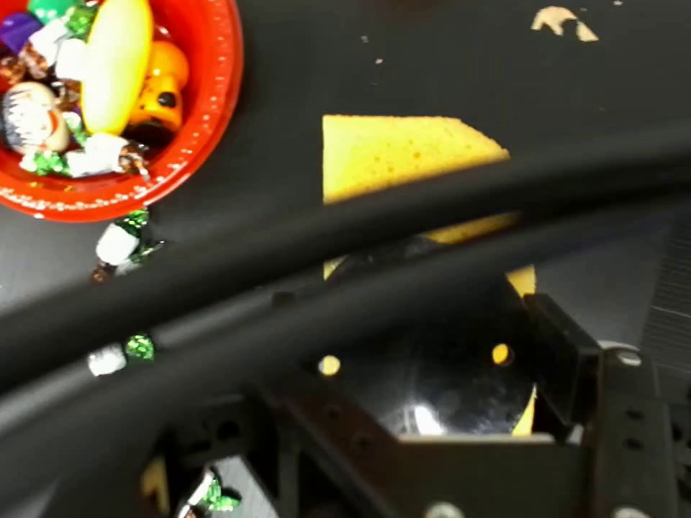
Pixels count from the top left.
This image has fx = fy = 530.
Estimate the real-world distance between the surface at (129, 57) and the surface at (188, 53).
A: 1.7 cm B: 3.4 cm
B
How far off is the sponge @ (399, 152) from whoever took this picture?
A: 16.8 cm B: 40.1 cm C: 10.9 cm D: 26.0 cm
A
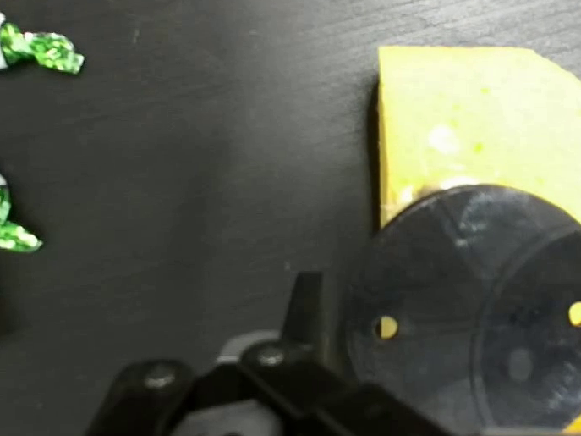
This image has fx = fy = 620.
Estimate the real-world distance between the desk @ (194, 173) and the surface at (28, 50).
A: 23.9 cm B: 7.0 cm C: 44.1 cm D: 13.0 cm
B
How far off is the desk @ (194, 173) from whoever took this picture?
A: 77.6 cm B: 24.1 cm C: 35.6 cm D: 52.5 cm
B
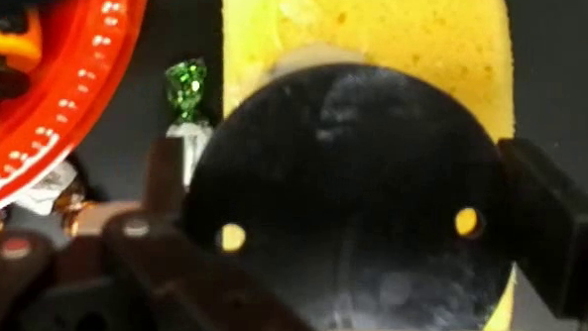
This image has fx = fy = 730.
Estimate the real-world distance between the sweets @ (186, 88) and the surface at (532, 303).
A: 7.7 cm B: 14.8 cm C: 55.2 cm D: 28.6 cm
B
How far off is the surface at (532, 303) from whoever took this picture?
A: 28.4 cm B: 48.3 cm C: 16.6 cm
A
